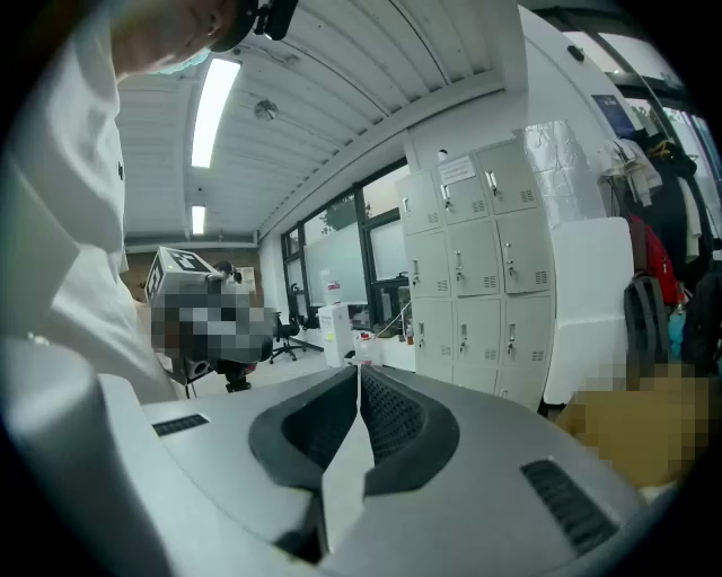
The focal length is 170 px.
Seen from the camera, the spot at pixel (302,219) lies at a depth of 3.330 m.
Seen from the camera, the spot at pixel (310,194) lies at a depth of 2.726 m.
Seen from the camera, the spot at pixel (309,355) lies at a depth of 2.666 m.
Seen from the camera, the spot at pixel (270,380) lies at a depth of 1.952 m.
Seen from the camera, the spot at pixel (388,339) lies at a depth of 2.032 m.
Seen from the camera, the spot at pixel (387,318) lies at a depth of 2.274 m.
